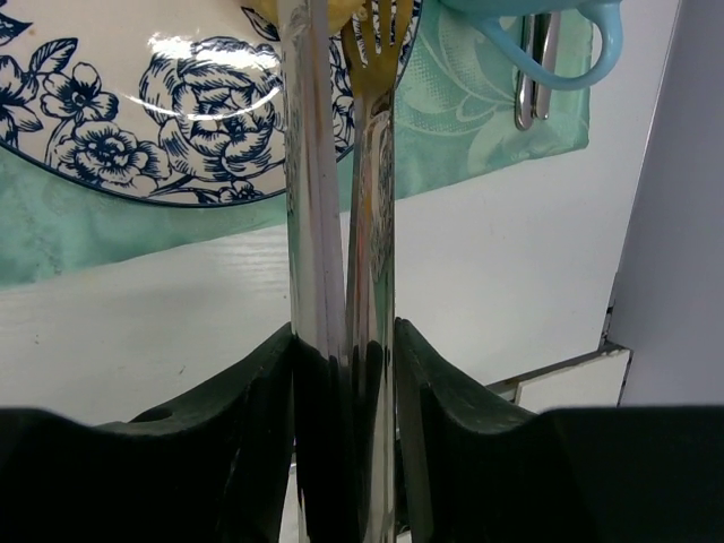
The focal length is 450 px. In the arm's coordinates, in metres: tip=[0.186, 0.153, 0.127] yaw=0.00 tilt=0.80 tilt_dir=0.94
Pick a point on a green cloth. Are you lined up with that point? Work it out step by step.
Green cloth: pixel (456, 135)
Going straight down, the gripper lands at: (250, 269)
Error right in the image: about 0.136 m
Error up in the image: about 0.069 m
Image right, in the arm's axes = (cos(yaw), sin(yaw)) = (cos(0.00), sin(0.00)) = (1.000, 0.000)
Image up, in the arm's axes = (-sin(yaw), cos(yaw)) = (0.000, 1.000)
Move = error right * image right + error up * image up = 0.136 * (1.000, 0.000) + 0.069 * (0.000, 1.000) = (0.136, 0.069) m
New position = tip + move = (0.186, 0.153) + (0.136, 0.069) = (0.322, 0.222) m
Length of the move = sqrt(0.136^2 + 0.069^2) = 0.153 m
Lined up (within 0.02 m)? 0.153 >= 0.02, so no
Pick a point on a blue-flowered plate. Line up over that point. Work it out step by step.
Blue-flowered plate: pixel (144, 101)
Going straight down, the gripper lands at: (250, 269)
Error right in the image: about -0.044 m
Error up in the image: about 0.080 m
Image right, in the arm's axes = (cos(yaw), sin(yaw)) = (cos(0.00), sin(0.00)) = (1.000, 0.000)
Image up, in the arm's axes = (-sin(yaw), cos(yaw)) = (0.000, 1.000)
Move = error right * image right + error up * image up = -0.044 * (1.000, 0.000) + 0.080 * (0.000, 1.000) = (-0.044, 0.080) m
New position = tip + move = (0.186, 0.153) + (-0.044, 0.080) = (0.142, 0.233) m
Length of the move = sqrt((-0.044)^2 + 0.080^2) = 0.091 m
Lined up before moving (within 0.02 m)? 0.091 >= 0.02, so no
